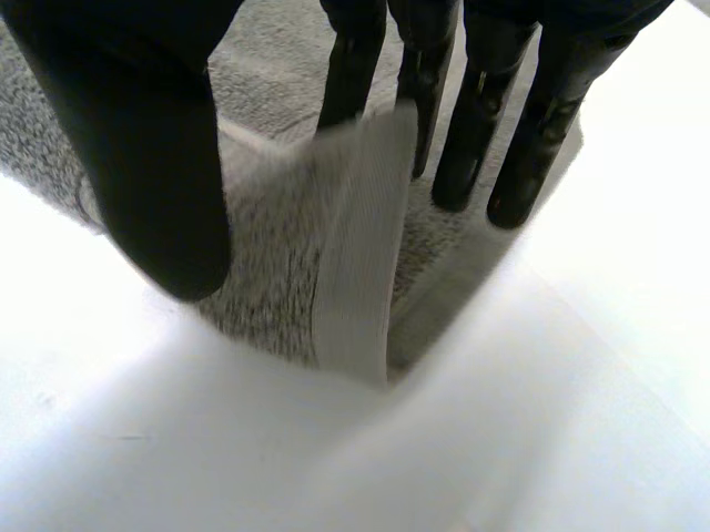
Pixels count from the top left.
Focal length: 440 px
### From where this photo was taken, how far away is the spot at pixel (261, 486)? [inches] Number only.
6.0

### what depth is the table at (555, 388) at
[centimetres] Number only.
18.5

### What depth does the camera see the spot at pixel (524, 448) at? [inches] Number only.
6.8

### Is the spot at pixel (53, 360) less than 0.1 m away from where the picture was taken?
no

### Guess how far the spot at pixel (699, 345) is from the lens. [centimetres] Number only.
21.3

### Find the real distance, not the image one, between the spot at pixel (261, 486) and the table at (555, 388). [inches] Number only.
4.9

